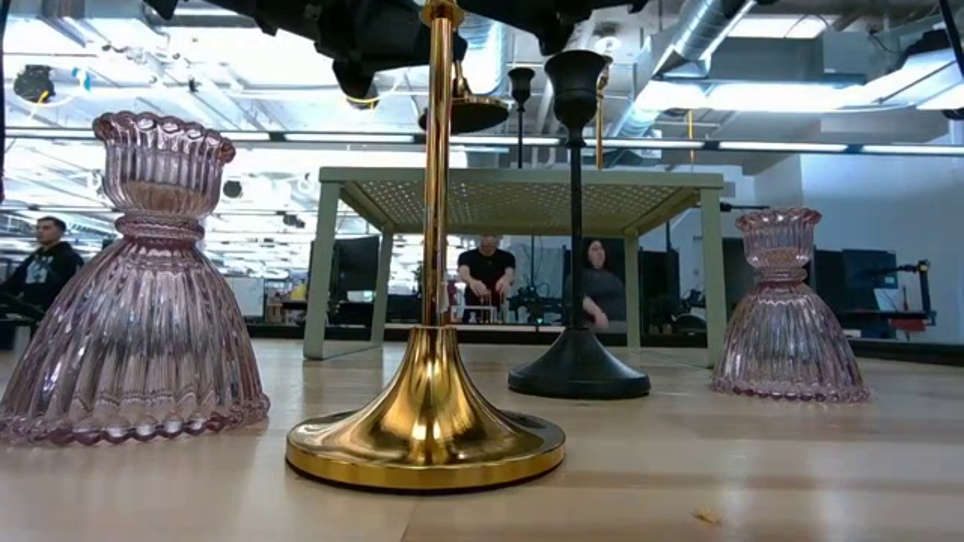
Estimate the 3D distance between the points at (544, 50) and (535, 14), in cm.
5.4
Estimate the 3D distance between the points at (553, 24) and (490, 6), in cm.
9.3
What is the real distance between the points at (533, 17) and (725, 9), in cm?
14.1
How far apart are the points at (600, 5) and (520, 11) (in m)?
0.060
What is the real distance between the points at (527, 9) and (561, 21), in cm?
5.0
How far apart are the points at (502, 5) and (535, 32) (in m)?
0.035
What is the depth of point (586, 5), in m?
0.355
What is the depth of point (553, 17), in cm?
42.7
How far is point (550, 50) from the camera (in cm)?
43.3
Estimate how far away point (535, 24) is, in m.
0.379
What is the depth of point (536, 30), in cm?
39.0
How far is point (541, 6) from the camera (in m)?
0.382
